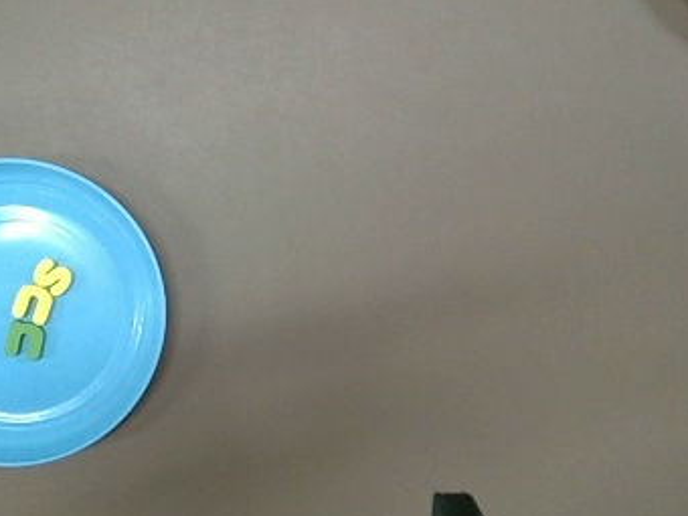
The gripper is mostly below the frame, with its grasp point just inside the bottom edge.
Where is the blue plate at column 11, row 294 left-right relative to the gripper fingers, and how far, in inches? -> The left-right offset of the blue plate at column 11, row 294 with respect to the end effector is 5.9 in to the left.
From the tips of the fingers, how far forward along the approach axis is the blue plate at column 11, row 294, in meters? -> Along the tool axis, the blue plate at column 11, row 294 sits beyond the tool tip by 0.350 m.
